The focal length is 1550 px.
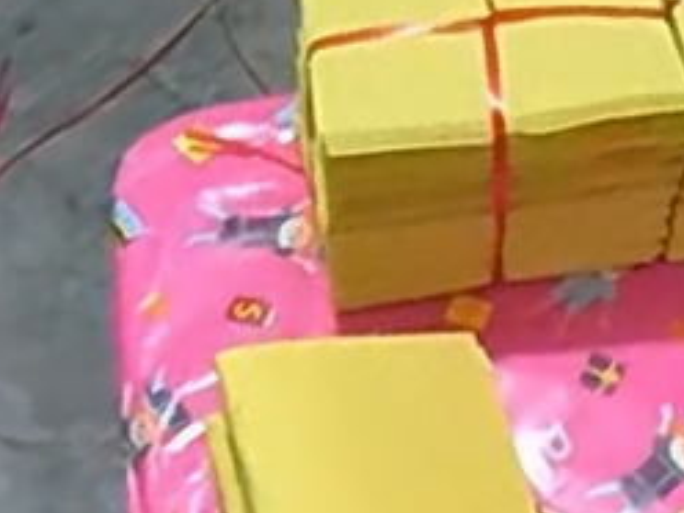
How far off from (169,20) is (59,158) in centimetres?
21.5

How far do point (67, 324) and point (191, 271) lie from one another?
0.84 m

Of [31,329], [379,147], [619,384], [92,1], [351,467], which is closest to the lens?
[351,467]

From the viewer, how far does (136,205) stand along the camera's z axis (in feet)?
2.61

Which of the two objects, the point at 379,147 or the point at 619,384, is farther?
the point at 619,384

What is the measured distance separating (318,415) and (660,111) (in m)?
0.20

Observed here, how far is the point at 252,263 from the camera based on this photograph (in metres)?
0.78

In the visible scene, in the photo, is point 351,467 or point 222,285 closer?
point 351,467

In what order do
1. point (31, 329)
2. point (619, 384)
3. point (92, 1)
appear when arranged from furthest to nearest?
point (92, 1), point (31, 329), point (619, 384)

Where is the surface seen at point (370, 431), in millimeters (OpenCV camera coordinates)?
(11, 66, 588)

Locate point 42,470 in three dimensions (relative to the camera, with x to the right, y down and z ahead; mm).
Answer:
(-291, 208, 1536)

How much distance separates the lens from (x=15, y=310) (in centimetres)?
160.4

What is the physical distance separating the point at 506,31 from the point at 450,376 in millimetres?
166

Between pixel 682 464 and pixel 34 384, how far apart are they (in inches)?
38.51

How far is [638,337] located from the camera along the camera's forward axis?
0.75 metres

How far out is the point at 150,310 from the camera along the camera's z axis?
763mm

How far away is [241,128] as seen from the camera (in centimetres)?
82.3

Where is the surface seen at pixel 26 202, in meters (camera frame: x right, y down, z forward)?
(-0.332, -0.057, 1.661)

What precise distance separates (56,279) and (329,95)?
0.99 meters

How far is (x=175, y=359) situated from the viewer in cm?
75.0

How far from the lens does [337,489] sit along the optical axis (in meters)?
0.58

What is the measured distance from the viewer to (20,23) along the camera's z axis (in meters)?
1.79

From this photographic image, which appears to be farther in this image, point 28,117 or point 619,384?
point 28,117
